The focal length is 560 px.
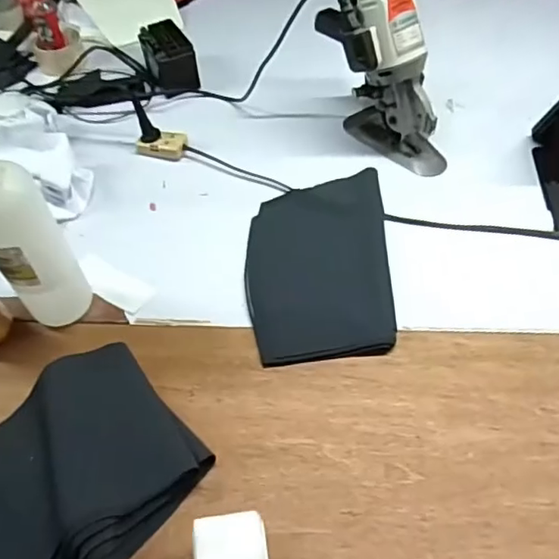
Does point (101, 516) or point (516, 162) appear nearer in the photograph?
point (101, 516)

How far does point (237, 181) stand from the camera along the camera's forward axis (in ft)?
2.87

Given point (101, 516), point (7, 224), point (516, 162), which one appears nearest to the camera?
point (101, 516)

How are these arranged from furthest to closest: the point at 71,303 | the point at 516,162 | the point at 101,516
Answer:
1. the point at 516,162
2. the point at 71,303
3. the point at 101,516

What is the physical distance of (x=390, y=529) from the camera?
1.756 ft

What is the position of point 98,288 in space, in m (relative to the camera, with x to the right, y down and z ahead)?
(-0.241, 0.013, 0.750)

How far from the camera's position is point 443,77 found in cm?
102.0

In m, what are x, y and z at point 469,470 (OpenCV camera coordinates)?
(0.192, 0.193, 0.567)

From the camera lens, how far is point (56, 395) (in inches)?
23.57

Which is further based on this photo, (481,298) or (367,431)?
(481,298)

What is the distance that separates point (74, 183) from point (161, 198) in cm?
13.1

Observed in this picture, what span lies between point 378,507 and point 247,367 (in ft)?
0.70

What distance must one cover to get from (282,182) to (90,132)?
0.35 metres

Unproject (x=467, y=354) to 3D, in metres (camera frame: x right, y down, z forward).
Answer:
(0.219, 0.087, 0.652)

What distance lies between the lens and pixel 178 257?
802 millimetres

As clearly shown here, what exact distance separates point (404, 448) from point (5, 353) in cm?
50.5

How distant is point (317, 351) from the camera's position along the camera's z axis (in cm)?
66.9

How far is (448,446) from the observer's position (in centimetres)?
58.5

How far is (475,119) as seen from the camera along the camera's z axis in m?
0.93

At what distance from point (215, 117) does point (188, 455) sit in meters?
0.60

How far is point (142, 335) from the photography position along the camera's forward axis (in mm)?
688

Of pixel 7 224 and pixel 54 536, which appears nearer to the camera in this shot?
pixel 54 536

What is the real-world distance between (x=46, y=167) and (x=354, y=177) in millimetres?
459
